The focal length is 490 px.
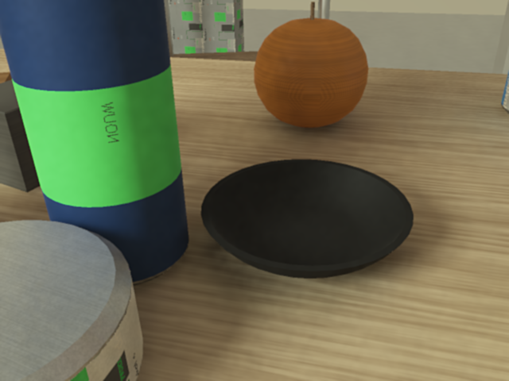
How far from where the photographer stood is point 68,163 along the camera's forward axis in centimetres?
16.2

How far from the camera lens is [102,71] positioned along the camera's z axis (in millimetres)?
149

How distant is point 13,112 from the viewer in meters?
0.242

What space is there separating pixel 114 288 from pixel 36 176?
148 mm

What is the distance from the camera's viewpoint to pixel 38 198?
256 mm

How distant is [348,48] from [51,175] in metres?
0.193

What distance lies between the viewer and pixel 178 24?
4.544ft

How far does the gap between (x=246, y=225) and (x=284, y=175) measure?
37 millimetres

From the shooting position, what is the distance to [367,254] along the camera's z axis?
19.7 cm

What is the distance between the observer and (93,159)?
0.161m

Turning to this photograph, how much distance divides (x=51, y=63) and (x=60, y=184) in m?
0.043

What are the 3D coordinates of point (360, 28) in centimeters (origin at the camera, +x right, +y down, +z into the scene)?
(76.8, -117.0, 356.9)

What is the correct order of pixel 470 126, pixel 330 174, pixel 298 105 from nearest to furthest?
pixel 330 174, pixel 298 105, pixel 470 126

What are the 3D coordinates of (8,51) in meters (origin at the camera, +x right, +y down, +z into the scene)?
(-0.076, -0.043, 0.152)

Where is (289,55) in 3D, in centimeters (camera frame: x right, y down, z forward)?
(2.1, -7.9, 28.9)

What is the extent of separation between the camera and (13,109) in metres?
0.242

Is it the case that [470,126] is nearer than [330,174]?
No

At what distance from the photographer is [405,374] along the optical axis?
155mm

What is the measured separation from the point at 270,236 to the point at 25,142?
0.137 m

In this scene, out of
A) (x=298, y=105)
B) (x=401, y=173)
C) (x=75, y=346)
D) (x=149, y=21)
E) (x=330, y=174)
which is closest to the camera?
(x=75, y=346)

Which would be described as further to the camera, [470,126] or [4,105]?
[470,126]

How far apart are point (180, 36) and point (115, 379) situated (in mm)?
1367

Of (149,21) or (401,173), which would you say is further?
(401,173)
